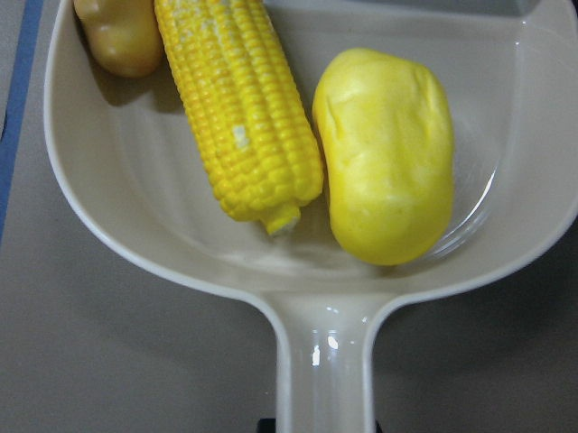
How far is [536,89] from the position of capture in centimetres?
21.3

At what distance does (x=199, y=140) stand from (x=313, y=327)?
0.093m

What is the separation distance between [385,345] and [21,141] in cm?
21.5

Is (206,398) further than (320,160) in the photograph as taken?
Yes

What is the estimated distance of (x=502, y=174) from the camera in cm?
21.3

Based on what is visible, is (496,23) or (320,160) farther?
(496,23)

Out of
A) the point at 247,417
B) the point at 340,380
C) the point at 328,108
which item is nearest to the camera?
the point at 340,380

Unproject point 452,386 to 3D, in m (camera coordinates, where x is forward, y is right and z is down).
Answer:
(0.207, 0.080, 0.083)

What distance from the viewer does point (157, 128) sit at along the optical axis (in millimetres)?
215

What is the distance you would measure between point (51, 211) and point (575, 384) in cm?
27.9

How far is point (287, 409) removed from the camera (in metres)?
0.138

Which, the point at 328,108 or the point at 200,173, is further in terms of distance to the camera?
the point at 200,173

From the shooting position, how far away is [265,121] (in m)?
0.171

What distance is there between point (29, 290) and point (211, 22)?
0.159 meters

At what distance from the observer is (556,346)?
0.686 ft

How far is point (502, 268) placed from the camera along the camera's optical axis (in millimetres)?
168

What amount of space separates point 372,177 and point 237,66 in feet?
0.238

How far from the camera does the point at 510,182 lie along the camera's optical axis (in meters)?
0.209

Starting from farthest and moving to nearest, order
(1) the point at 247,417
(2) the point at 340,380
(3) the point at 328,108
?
(1) the point at 247,417 > (3) the point at 328,108 > (2) the point at 340,380

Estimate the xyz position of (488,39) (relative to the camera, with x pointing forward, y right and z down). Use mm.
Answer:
(225, 107, -97)

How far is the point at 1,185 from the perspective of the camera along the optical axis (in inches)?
8.54

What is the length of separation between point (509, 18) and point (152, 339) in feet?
0.826

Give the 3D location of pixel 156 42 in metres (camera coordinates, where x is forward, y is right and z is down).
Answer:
(0.202, -0.064, -0.085)
